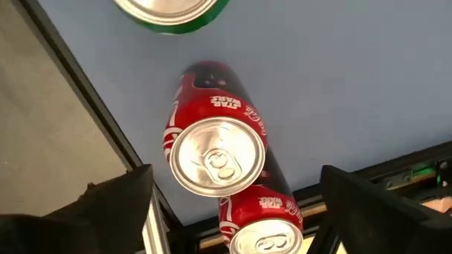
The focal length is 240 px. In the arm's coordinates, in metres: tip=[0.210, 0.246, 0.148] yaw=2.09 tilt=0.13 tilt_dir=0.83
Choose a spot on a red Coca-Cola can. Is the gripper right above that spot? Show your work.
Red Coca-Cola can: pixel (215, 136)
Spot straight below the gripper: (234, 146)
Gap right in the image ≈ -0.011 m
Gap up in the image ≈ 0.007 m
Image right, in the arm's axes = (cos(yaw), sin(yaw)) = (cos(2.09), sin(2.09)) = (-0.496, 0.868)
Image up, in the arm's axes = (-sin(yaw), cos(yaw)) = (-0.868, -0.496)
Move = gap right × image right + gap up × image up = -0.011 × (-0.496, 0.868) + 0.007 × (-0.868, -0.496) = (-0.001, -0.013) m
New position = tip + move = (0.210, 0.246) + (-0.001, -0.013) = (0.209, 0.233) m
Distance to move = √((-0.001)² + (-0.013)²) = 0.013 m
Lined up (within 0.02 m)? 0.013 < 0.02, so yes
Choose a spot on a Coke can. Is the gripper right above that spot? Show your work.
Coke can: pixel (261, 220)
Spot straight below the gripper: (234, 146)
Gap right in the image ≈ 0.020 m
Gap up in the image ≈ -0.058 m
Image right, in the arm's axes = (cos(yaw), sin(yaw)) = (cos(2.09), sin(2.09)) = (-0.496, 0.868)
Image up, in the arm's axes = (-sin(yaw), cos(yaw)) = (-0.868, -0.496)
Move = gap right × image right + gap up × image up = 0.020 × (-0.496, 0.868) + (-0.058) × (-0.868, -0.496) = (0.040, 0.046) m
New position = tip + move = (0.210, 0.246) + (0.040, 0.046) = (0.250, 0.292) m
Distance to move = √(0.040² + 0.046²) = 0.061 m
Lined up (within 0.02 m)? 0.061 ≥ 0.02, so no
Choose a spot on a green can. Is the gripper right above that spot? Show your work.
Green can: pixel (172, 17)
Spot straight below the gripper: (234, 146)
Gap right in the image ≈ -0.029 m
Gap up in the image ≈ 0.065 m
Image right, in the arm's axes = (cos(yaw), sin(yaw)) = (cos(2.09), sin(2.09)) = (-0.496, 0.868)
Image up, in the arm's axes = (-sin(yaw), cos(yaw)) = (-0.868, -0.496)
Move = gap right × image right + gap up × image up = -0.029 × (-0.496, 0.868) + 0.065 × (-0.868, -0.496) = (-0.042, -0.057) m
New position = tip + move = (0.210, 0.246) + (-0.042, -0.057) = (0.168, 0.189) m
Distance to move = √((-0.042)² + (-0.057)²) = 0.071 m
Lined up (within 0.02 m)? 0.071 ≥ 0.02, so no
